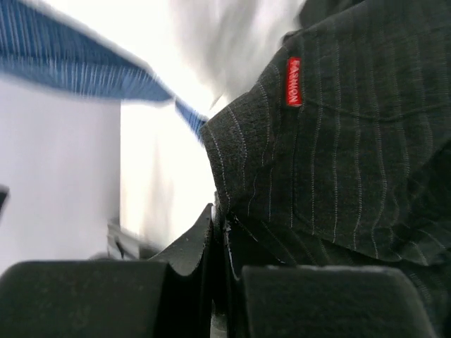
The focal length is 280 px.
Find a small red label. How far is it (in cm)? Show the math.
Pixel: (294, 80)
Opposite edges: (292, 57), (293, 106)
Span in pixels = sqrt((293 - 292)^2 + (106 - 57)^2) = 49 px
True span ≈ 3.4 cm
Distance from the camera = focal length * true span / span in pixels = 280 * 3.4 / 49 = 19.4 cm
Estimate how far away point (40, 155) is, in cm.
63.4
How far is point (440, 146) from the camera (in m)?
0.172
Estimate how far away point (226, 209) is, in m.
0.132
